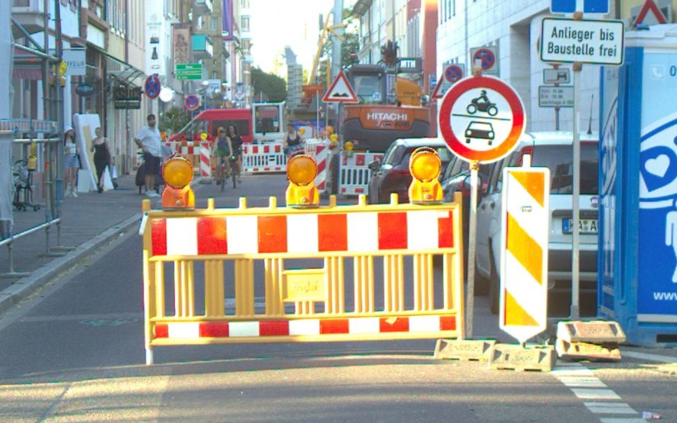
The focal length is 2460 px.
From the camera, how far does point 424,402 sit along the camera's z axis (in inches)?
554

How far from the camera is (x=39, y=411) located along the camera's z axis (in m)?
13.9

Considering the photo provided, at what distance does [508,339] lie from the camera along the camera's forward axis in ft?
59.8

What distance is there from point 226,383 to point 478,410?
2.21m

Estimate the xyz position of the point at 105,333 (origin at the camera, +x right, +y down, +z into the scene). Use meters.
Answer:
(-1.87, 0.97, 19.65)

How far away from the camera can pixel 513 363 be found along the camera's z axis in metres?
16.1

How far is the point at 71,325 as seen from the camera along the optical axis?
20376mm

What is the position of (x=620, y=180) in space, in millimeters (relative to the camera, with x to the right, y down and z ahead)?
(2084, -231, 18318)

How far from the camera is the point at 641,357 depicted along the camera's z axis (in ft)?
55.4

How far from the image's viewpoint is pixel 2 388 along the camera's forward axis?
50.7 feet

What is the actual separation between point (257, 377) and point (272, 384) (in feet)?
1.74

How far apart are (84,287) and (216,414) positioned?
11.8 metres

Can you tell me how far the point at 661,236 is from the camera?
17525mm

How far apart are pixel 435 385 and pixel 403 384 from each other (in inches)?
8.0

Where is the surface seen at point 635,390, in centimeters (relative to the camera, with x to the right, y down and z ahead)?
(179, 107, 1501)

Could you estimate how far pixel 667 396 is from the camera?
14.7 meters
